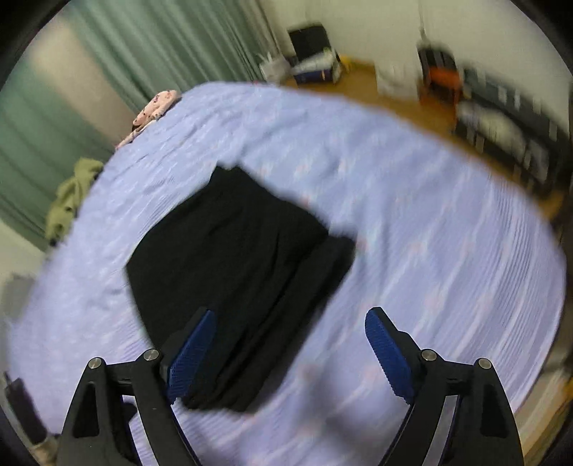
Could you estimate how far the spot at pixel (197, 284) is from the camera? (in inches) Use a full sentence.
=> Judging by eye, the spot at pixel (197, 284) is 11 in from the camera.
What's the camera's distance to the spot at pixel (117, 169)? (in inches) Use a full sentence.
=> From where the picture was taken, the spot at pixel (117, 169) is about 27 in away.
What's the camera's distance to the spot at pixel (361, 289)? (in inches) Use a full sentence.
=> The picture puts the spot at pixel (361, 289) at a depth of 9 in.
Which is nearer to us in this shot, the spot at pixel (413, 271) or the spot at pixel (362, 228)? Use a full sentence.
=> When the spot at pixel (413, 271) and the spot at pixel (362, 228) are compared by distance to the camera, the closer is the spot at pixel (413, 271).
